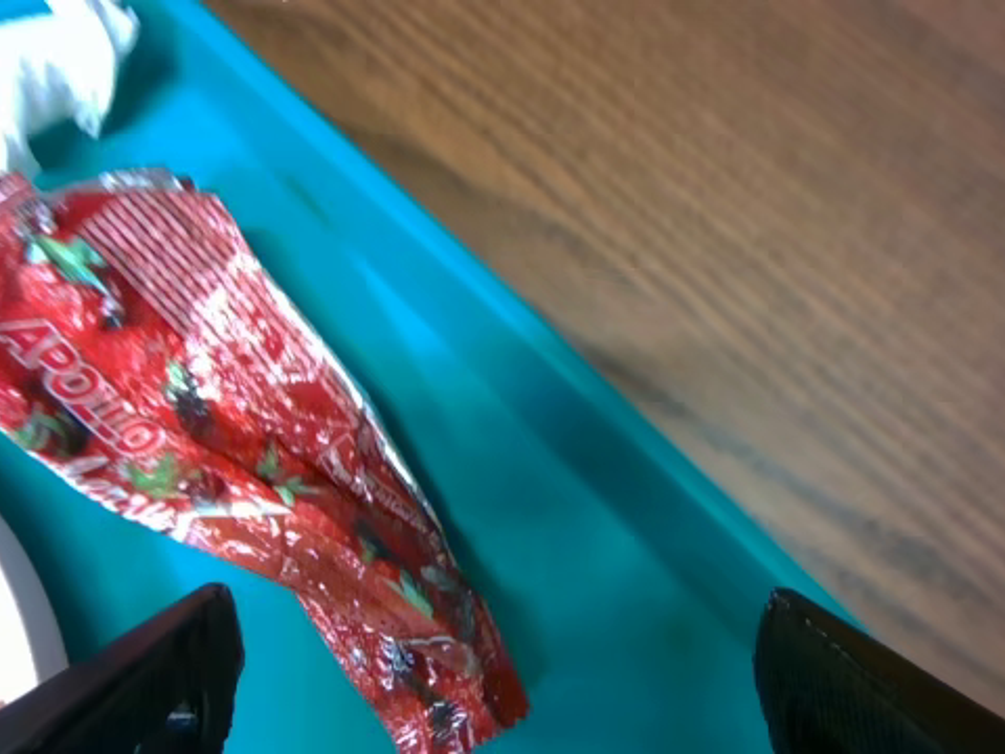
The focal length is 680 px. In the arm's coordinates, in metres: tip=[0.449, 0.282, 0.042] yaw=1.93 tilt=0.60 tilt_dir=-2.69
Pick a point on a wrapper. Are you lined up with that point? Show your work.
Wrapper: at (88, 304)
Where the gripper would land, going straight down: (508, 581)
Offset right in the picture ≈ -0.076 m
Offset up in the picture ≈ 0.052 m
Picture right, in the arm's axes = (cos(yaw), sin(yaw)) = (cos(1.93), sin(1.93)) = (-0.352, 0.936)
Picture up, in the arm's axes = (-sin(yaw), cos(yaw)) = (-0.936, -0.352)
Move = offset right × picture right + offset up × picture up = -0.076 × (-0.352, 0.936) + 0.052 × (-0.936, -0.352) = (-0.022, -0.089) m
New position = tip + move = (0.449, 0.282) + (-0.022, -0.089) = (0.427, 0.193) m
Length of the move = √((-0.022)² + (-0.089)²) = 0.092 m
Lined up (within 0.02 m)? 0.092 ≥ 0.02, so no
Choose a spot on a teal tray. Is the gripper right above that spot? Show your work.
Teal tray: at (622, 566)
Where the gripper would land, going straight down: (508, 581)
Offset right in the picture ≈ 0.023 m
Offset up in the picture ≈ 0.004 m
Picture right, in the arm's axes = (cos(yaw), sin(yaw)) = (cos(1.93), sin(1.93)) = (-0.352, 0.936)
Picture up, in the arm's axes = (-sin(yaw), cos(yaw)) = (-0.936, -0.352)
Move = offset right × picture right + offset up × picture up = 0.023 × (-0.352, 0.936) + 0.004 × (-0.936, -0.352) = (-0.012, 0.020) m
New position = tip + move = (0.449, 0.282) + (-0.012, 0.020) = (0.437, 0.302) m
Length of the move = √((-0.012)² + 0.020²) = 0.023 m
Lined up (within 0.02 m)? 0.023 ≥ 0.02, so no
